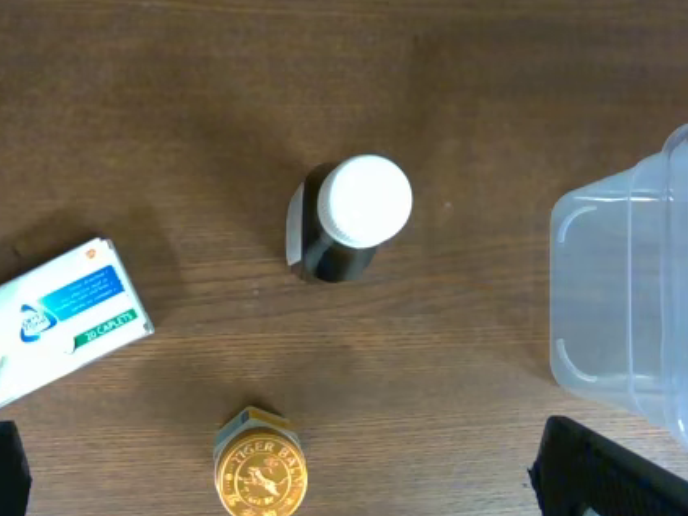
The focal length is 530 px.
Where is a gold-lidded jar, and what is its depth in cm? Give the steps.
Pixel: (257, 454)
Endpoints: (215, 466), (304, 466)
Apparent size = 304 - 215 = 89 px
True size: about 3.8 cm
Depth = focal length * true size / apparent size = 530 * 3.8 / 89 = 22.6 cm
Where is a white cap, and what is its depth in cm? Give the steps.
Pixel: (366, 189)
Endpoints: (330, 236), (398, 168)
Apparent size = sqrt((398 - 330)^2 + (236 - 168)^2) = 96 px
True size: about 3.2 cm
Depth = focal length * true size / apparent size = 530 * 3.2 / 96 = 17.7 cm
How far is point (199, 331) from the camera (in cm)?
27.8
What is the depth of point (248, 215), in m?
0.286
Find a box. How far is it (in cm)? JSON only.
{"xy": [62, 316], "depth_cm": 24.2}
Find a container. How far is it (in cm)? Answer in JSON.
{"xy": [680, 235], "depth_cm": 20.9}
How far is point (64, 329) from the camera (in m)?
0.242
